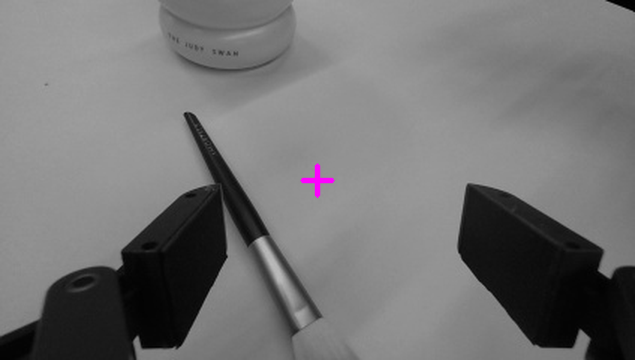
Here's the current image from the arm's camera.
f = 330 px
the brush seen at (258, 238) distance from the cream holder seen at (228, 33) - 0.142 metres
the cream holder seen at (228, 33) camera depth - 0.216 metres
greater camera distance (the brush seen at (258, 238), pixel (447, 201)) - pixel (447, 201)
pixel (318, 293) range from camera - 0.153 metres
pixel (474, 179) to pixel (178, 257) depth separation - 0.138 metres
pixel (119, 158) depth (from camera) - 0.185 metres
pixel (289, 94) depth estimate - 0.236 metres
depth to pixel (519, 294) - 0.075 metres
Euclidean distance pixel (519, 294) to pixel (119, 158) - 0.199 metres
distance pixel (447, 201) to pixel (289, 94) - 0.130 metres
